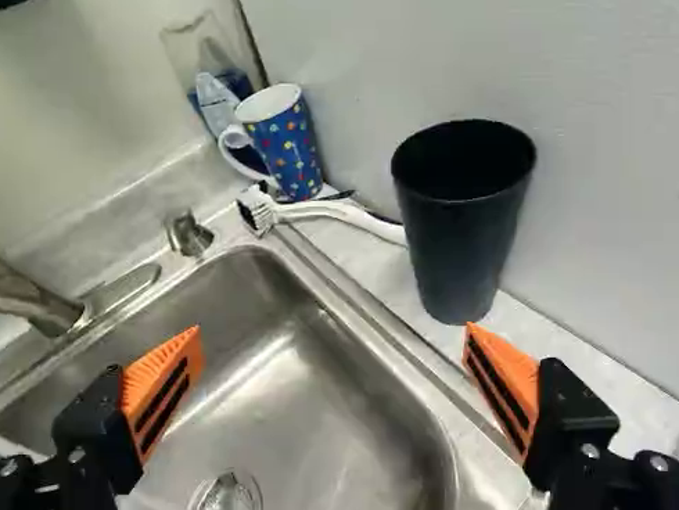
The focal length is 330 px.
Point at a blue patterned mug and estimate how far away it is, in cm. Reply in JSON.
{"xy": [272, 115], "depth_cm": 39.2}
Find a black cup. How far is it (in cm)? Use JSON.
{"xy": [460, 173], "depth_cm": 25.9}
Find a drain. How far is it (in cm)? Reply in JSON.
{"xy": [229, 496], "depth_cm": 46.3}
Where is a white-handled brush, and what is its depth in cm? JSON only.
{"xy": [259, 212], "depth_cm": 44.9}
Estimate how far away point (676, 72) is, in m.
0.140
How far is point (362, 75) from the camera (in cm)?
31.5
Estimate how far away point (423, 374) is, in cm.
29.7
